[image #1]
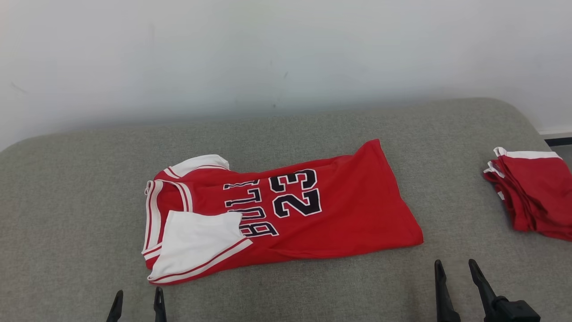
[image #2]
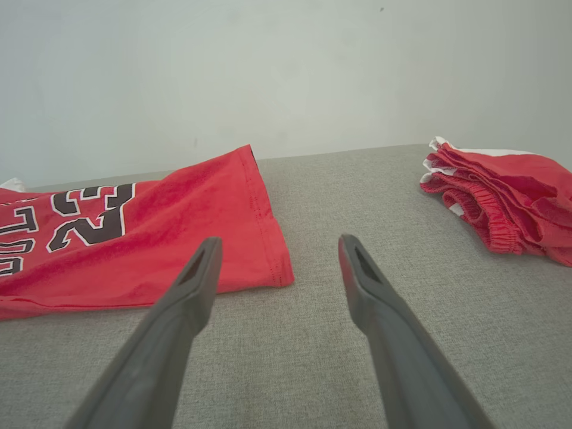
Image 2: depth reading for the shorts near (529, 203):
21 cm.
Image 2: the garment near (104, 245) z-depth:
25 cm.
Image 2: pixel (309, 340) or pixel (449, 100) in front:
Pixel (309, 340).
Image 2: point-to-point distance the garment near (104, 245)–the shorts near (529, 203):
35 cm.
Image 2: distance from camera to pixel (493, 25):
55 cm.
